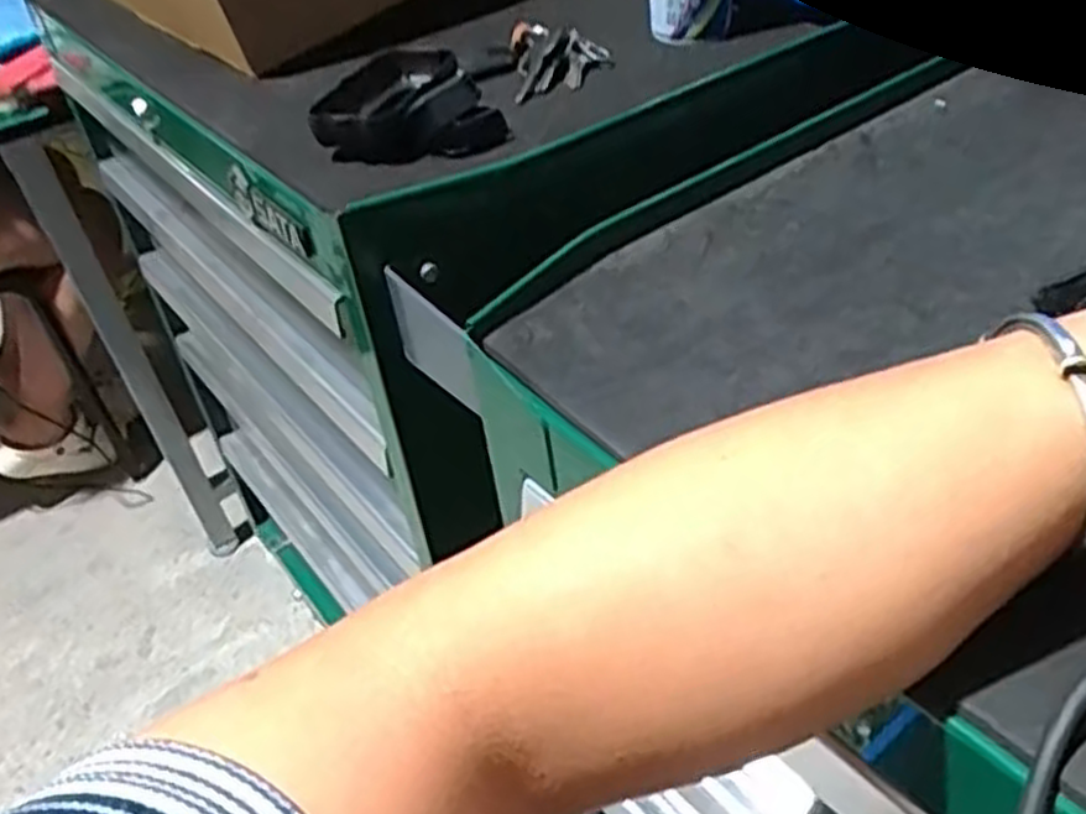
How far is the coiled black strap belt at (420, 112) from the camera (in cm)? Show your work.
Opposite edges: (307, 117), (504, 117)
Physical span: about 11.0 cm
Span in pixels = 504 - 307 = 197 px
Focal length: about 950 px
Depth = focal length * physical span / span in pixels = 950 * 11.0 / 197 = 53.0 cm
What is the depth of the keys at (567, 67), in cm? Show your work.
Opposite edges: (515, 62), (613, 62)
Physical span: about 6.0 cm
Span in pixels = 613 - 515 = 98 px
Depth = focal length * physical span / span in pixels = 950 * 6.0 / 98 = 58.2 cm
